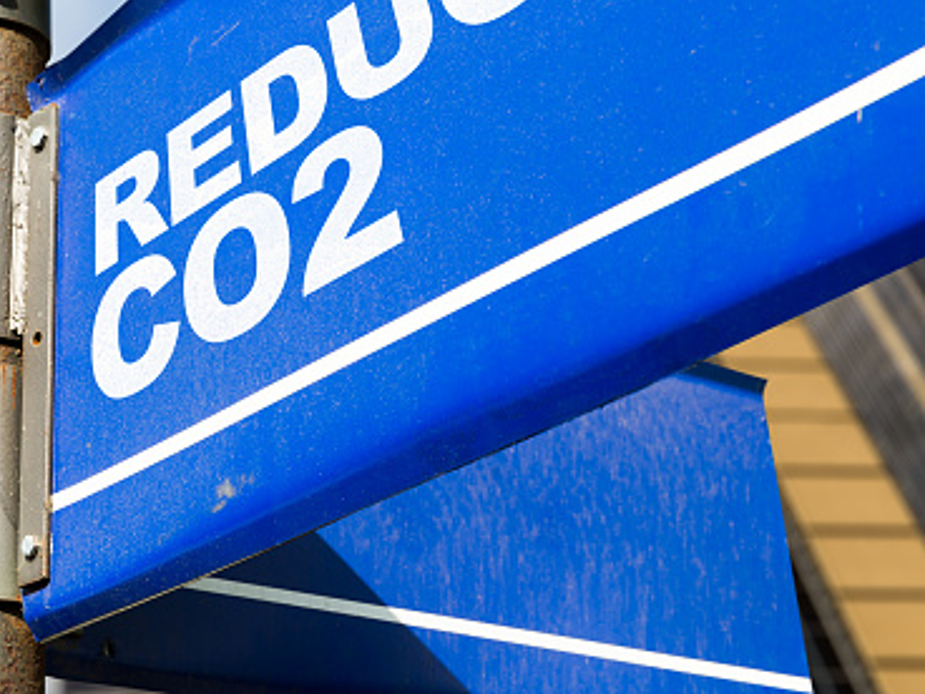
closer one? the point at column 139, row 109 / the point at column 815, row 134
point at column 815, row 134
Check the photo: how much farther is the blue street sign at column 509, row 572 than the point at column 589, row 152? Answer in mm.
319
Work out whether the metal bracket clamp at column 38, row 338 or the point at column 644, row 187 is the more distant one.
metal bracket clamp at column 38, row 338
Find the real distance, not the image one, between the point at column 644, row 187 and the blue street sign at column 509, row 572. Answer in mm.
396
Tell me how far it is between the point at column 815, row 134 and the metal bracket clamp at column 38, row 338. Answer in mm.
422
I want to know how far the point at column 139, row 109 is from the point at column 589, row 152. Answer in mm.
287
